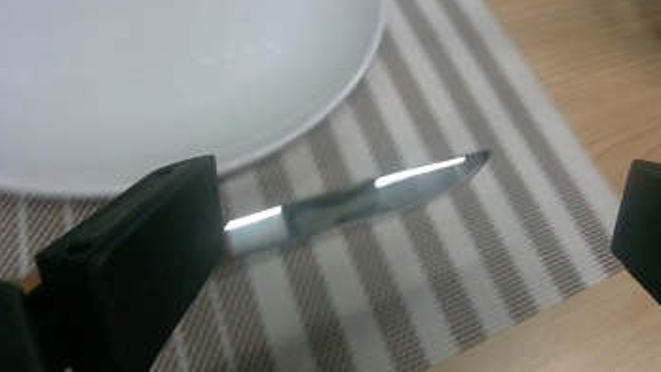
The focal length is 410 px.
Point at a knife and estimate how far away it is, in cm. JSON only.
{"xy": [291, 221], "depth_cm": 14.5}
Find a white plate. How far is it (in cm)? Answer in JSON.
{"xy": [177, 44], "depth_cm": 17.4}
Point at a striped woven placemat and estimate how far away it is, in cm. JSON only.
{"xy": [344, 310], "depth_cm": 13.7}
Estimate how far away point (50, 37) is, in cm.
16.5
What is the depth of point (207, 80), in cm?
16.8
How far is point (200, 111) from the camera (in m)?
0.160
